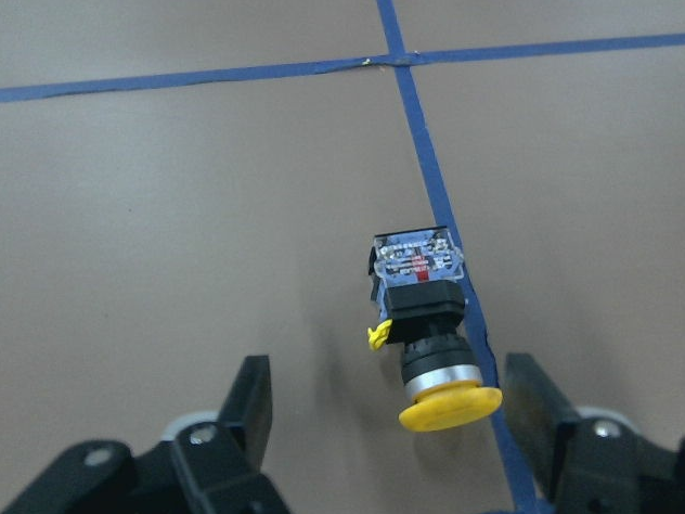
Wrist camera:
pixel (335, 92) distance from viewpoint: 28.4 centimetres
depth to pixel (583, 206): 25.8 centimetres
pixel (520, 479) vs pixel (428, 17) farther: pixel (428, 17)
pixel (643, 292) distance from viewpoint: 23.7 centimetres
